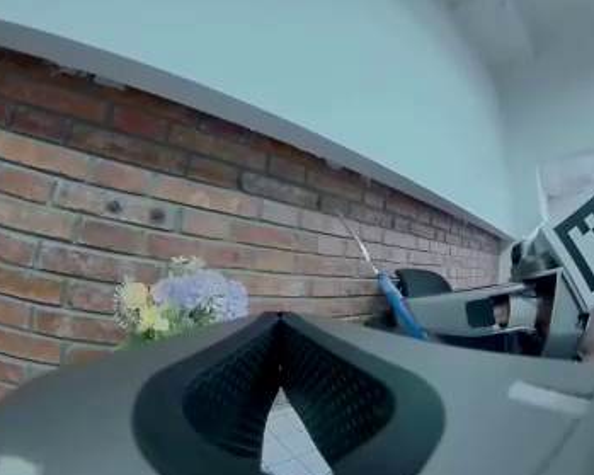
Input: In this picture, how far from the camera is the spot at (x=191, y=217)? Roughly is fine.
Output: Around 0.50 m.
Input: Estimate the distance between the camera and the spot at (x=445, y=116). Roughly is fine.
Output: Around 0.97 m.
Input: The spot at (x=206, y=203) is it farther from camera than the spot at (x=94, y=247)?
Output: Yes.
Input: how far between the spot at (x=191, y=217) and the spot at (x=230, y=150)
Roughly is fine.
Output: Around 0.17 m.
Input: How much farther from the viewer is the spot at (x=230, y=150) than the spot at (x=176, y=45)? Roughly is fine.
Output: Around 0.21 m.
